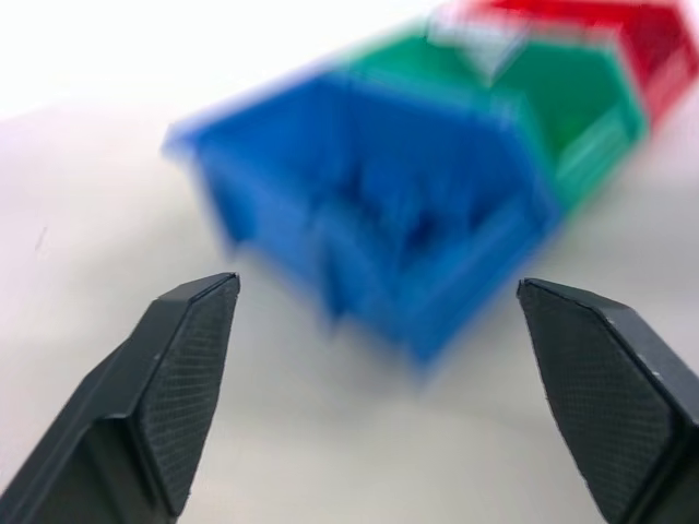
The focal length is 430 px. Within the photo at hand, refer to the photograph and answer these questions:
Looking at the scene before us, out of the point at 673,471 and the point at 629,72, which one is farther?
the point at 629,72

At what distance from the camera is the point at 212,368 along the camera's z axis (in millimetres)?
84

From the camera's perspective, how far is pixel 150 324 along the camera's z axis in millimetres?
69

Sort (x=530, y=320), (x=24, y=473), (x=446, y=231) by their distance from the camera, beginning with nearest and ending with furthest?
(x=24, y=473), (x=530, y=320), (x=446, y=231)

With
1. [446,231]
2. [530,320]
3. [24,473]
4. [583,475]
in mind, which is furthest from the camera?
[446,231]

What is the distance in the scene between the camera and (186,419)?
7.1cm

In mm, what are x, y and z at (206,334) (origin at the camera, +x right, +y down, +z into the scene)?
(-27, 13, 81)

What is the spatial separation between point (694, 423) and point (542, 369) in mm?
38

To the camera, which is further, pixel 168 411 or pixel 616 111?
pixel 616 111

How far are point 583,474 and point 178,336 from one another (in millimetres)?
74

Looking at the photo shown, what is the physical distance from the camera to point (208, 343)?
0.082 m

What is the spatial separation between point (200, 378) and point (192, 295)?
1.5 cm

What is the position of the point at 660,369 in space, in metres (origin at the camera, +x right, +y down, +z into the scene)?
(0.046, 0.016, 0.062)

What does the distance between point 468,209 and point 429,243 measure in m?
0.028

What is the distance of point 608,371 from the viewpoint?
2.72 inches

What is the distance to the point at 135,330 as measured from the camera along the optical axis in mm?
69

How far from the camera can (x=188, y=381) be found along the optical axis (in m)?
0.072

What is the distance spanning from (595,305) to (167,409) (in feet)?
0.242

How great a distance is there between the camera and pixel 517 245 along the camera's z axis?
0.201 m

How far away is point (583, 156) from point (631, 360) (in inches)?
8.08

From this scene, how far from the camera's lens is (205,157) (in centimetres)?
23.3

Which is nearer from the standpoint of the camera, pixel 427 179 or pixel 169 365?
pixel 169 365

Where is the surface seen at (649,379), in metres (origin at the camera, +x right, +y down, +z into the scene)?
(0.044, 0.017, 0.062)
